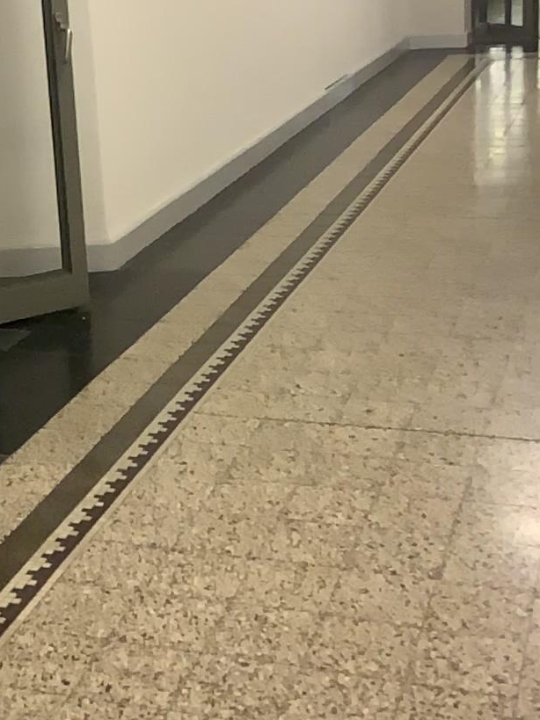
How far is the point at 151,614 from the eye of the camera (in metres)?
3.00

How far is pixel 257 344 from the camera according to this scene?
181 inches

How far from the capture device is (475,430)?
3874 mm

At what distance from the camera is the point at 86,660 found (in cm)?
283

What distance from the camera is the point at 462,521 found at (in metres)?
3.36

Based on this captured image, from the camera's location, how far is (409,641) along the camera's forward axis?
288 cm
